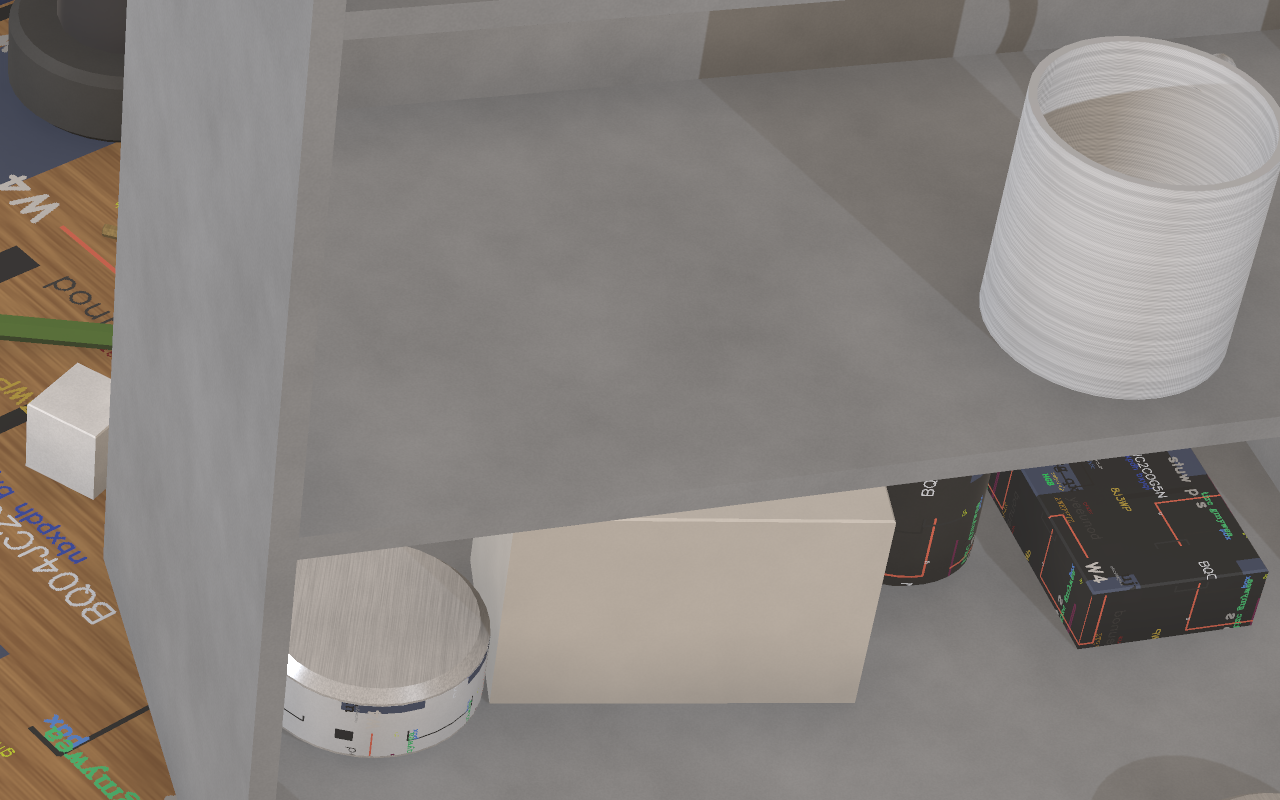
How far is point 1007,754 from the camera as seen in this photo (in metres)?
1.349

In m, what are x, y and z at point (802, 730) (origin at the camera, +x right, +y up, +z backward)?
(0.060, -0.122, -1.345)

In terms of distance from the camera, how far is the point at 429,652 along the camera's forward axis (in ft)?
4.270

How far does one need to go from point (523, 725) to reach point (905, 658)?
0.154 m

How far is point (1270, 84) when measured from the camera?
1.365 m

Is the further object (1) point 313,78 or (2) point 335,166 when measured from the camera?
(2) point 335,166

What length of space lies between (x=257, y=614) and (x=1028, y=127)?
0.964ft

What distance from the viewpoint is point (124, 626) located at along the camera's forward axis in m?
1.355

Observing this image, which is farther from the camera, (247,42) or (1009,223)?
(1009,223)

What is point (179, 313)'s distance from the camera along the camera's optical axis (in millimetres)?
1195

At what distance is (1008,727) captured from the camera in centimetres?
136.0

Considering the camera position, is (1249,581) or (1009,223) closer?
(1009,223)

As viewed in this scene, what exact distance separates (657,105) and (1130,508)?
0.861ft

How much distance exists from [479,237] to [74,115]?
0.395 m

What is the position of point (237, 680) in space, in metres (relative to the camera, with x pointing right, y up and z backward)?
(-0.129, -0.090, -1.170)

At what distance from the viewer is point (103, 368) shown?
1.467 metres

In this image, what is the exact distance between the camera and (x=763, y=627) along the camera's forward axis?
1.327 m
